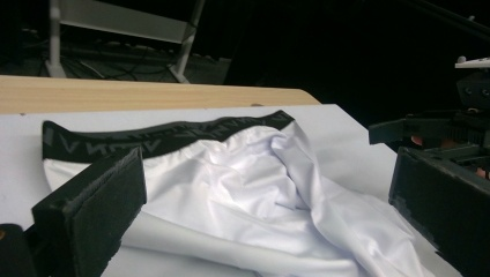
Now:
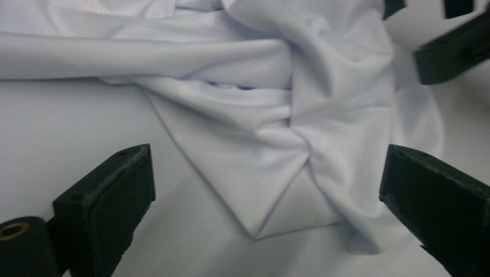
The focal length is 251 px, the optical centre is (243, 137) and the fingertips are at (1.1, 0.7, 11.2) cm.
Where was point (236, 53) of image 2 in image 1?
[328, 268]
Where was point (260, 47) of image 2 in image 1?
[341, 266]
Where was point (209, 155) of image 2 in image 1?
out of view
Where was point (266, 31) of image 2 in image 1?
[341, 248]
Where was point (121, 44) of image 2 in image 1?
[261, 252]
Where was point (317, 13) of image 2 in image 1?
[369, 235]
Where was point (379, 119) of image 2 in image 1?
out of view
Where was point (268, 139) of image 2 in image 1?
out of view
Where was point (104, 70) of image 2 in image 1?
[246, 266]
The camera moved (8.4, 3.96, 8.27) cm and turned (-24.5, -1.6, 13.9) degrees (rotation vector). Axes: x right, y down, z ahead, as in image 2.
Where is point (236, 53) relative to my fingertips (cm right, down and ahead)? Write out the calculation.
In image 1: (328, 268)
Lens distortion: small
Corrected for the turn = (328, 268) rotated by (24.5, 1.6, -13.9) degrees = (341, 130)
Disparity in x = 341 − 236 = 105 px
Pixels from centre = 341 − 243 = 98 px
Depth = (focal length × move right − pixels from centre × move ahead) ÷ disparity = (251 × 8.4 − 98 × 8.27) ÷ 105 = (2108.4 − 810.46) ÷ 105 = 1297.94 ÷ 105 = 12.4 cm
Right of the camera = (x − centre x) × depth ÷ focal length = (236 − 243) × 12.4 ÷ 251 = -0.3 cm
Down from the camera = (y − centre y) × depth ÷ focal length = (53 − 137) × 12.4 ÷ 251 = -4.1 cm
Offset = (right, down, depth) − fingertips = (-0.3, -4.1, 12.4) − (1.1, 0.7, 11.2) = (-1.4, -4.8, 1.2) cm
Is that point where the fingertips would close? no
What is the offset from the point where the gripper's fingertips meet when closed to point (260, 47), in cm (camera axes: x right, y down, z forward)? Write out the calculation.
In image 1: (341, 266)
Lens distortion: small
Corrected for the turn = (341, 266) rotated by (24.5, 1.6, -13.9) degrees = (353, 126)
Disparity in x = 353 − 260 = 93 px
Pixels from centre = 353 − 243 = 110 px
Depth = (focal length × move right − pixels from centre × move ahead) ÷ disparity = (251 × 8.4 − 110 × 8.27) ÷ 93 = (2108.4 − 909.7) ÷ 93 = 1198.7 ÷ 93 = 12.9 cm
Right of the camera = (x − centre x) × depth ÷ focal length = (260 − 243) × 12.9 ÷ 251 = 0.9 cm
Down from the camera = (y − centre y) × depth ÷ focal length = (47 − 137) × 12.9 ÷ 251 = -4.6 cm
Offset = (right, down, depth) − fingertips = (0.9, -4.6, 12.9) − (1.1, 0.7, 11.2) = (-0.2, -5.3, 1.7) cm
Is that point where the fingertips would close? no
